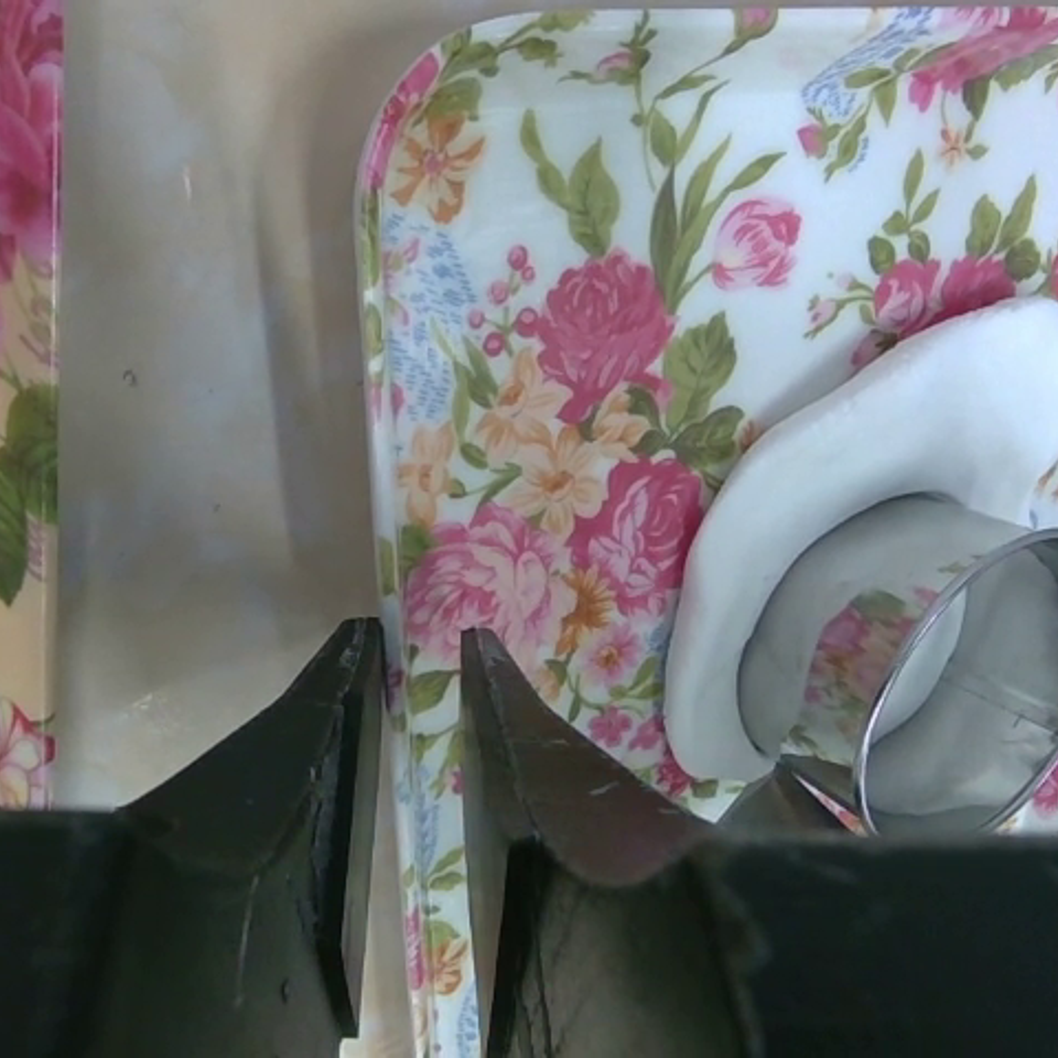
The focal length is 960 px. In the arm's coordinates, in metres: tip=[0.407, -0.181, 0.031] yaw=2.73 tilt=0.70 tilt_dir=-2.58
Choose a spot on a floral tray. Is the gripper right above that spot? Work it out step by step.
Floral tray: pixel (693, 199)
Going straight down, the gripper lands at: (389, 629)
Offset right in the image: about 0.052 m
Offset up in the image: about 0.068 m
Image right, in the arm's axes = (cos(yaw), sin(yaw)) = (cos(2.73), sin(2.73)) = (-0.916, 0.400)
Image up, in the arm's axes = (-sin(yaw), cos(yaw)) = (-0.400, -0.916)
Move = offset right * image right + offset up * image up = 0.052 * (-0.916, 0.400) + 0.068 * (-0.400, -0.916) = (-0.075, -0.041) m
Target = tip + move = (0.407, -0.181) + (-0.075, -0.041) = (0.332, -0.222) m
Length of the move = sqrt((-0.075)^2 + (-0.041)^2) = 0.085 m
Lined up (within 0.02 m)? 0.085 >= 0.02, so no
